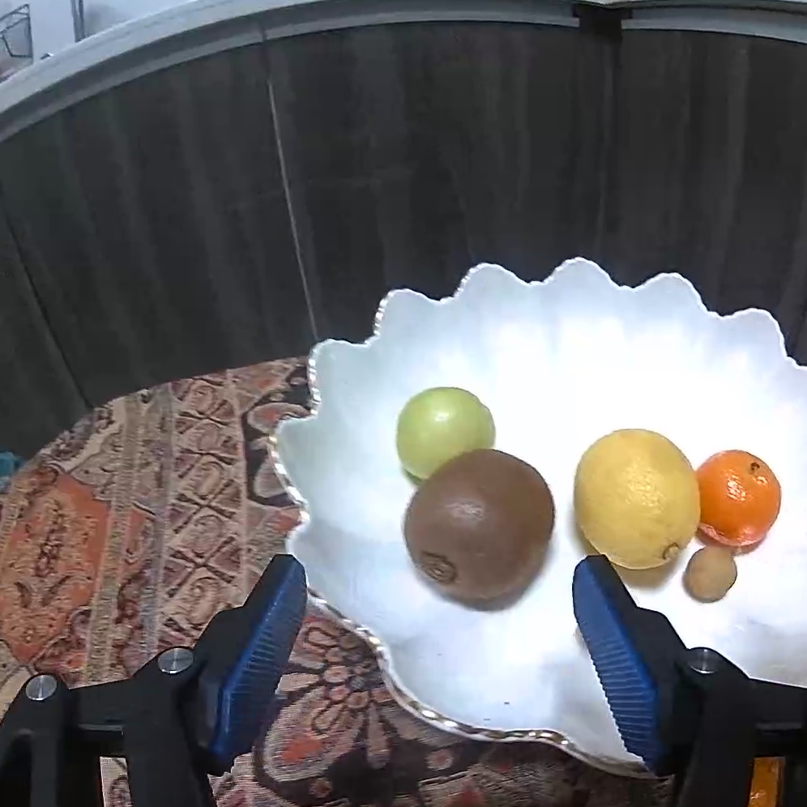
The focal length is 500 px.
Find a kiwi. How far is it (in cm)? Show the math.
Location: (480, 527)
Opposite edges: (434, 583), (531, 469)
Apparent size = √((531 - 434)² + (583 - 469)²) = 150 px
Real size ≈ 5.8 cm
Distance from the camera = focal length × real size / apparent size = 500 × 5.8 / 150 = 19.3 cm
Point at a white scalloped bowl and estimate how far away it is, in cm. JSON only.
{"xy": [608, 337], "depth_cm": 29.5}
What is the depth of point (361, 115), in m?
0.51
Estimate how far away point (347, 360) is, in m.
0.25
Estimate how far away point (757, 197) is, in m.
0.36
